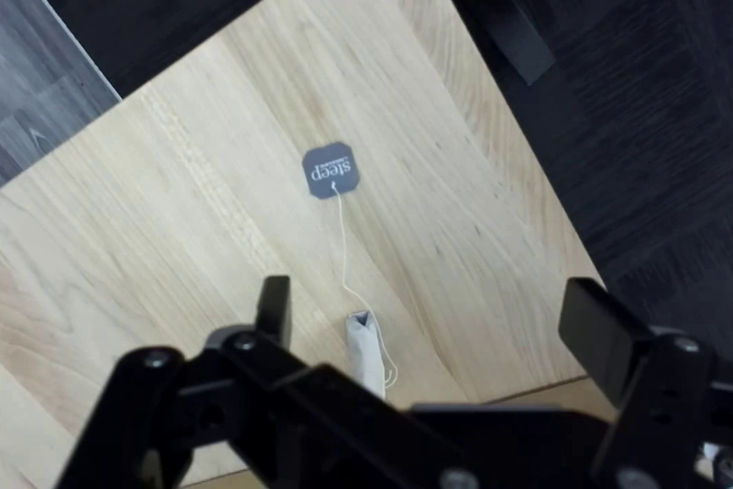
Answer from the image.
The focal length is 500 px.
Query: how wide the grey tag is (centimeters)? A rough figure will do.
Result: 3 cm
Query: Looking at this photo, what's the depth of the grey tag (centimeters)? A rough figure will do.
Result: 27 cm
